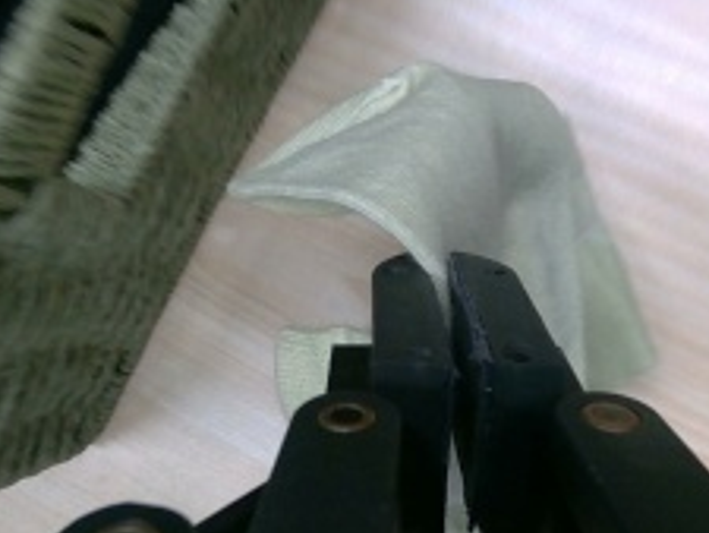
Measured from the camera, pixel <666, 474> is 6.2 centimetres away.
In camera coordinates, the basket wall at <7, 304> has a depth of 14.8 centimetres.
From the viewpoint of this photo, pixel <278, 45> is 21.2 centimetres away.
